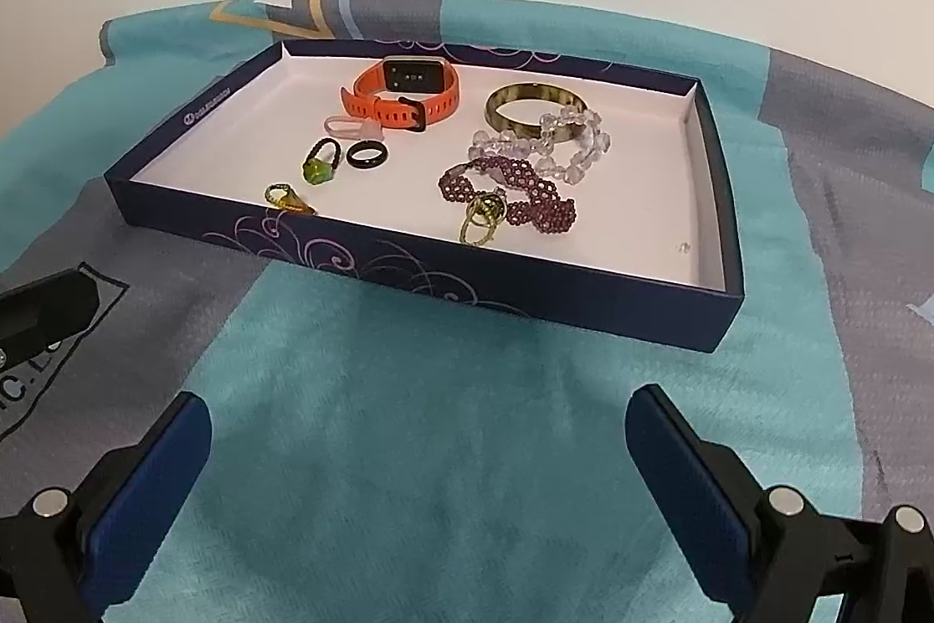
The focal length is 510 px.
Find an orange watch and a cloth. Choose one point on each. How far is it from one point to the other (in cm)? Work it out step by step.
Orange watch: pixel (428, 75), depth ≈ 31.8 cm
Cloth: pixel (419, 548), depth ≈ 13.0 cm
Offset in the image plane ≈ 19.9 cm
Depth offset = 31.8 − 13.0 = 18.8 cm
Total distance = √(offset in the image plane² + depth offset²) = √(19.9² + 18.8²) = 27.4 cm
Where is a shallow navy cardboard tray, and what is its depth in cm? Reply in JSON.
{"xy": [652, 310], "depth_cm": 16.3}
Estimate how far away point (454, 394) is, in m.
0.169
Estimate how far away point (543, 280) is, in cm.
17.2
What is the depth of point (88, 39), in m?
0.563
